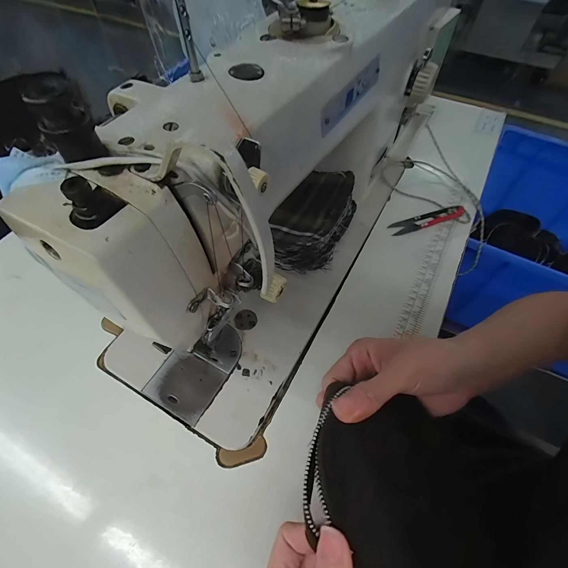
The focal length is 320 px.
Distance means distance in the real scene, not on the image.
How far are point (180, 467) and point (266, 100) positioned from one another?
40.5 cm

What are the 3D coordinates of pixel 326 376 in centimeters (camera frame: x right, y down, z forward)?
(3.1, 6.8, 23.2)

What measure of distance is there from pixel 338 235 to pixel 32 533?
1.389 feet

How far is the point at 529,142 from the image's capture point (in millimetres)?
624

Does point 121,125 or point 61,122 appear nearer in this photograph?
point 61,122

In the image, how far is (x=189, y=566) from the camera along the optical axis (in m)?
0.324

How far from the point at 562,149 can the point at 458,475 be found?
0.671 meters

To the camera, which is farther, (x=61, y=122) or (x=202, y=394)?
(x=202, y=394)

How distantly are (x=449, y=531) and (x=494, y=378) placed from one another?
0.470ft

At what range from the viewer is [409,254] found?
1.340ft

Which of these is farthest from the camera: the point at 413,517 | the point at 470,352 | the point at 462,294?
the point at 462,294

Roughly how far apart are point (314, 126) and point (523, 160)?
65.4cm

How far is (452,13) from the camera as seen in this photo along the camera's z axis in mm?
402

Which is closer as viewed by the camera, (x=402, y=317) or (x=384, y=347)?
(x=384, y=347)

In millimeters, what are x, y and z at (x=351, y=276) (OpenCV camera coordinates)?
(94, -10, 436)

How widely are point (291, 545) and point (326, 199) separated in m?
0.300

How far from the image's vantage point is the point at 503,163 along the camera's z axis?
661 mm

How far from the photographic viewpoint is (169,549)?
0.329 m

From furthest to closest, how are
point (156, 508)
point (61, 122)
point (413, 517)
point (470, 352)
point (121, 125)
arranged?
1. point (156, 508)
2. point (413, 517)
3. point (470, 352)
4. point (121, 125)
5. point (61, 122)

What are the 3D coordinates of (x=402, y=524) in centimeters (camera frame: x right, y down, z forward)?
(10.6, 21.4, 28.1)

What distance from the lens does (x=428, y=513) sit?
0.926 ft

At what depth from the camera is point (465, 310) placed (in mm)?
559

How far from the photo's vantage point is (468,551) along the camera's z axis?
10.12 inches
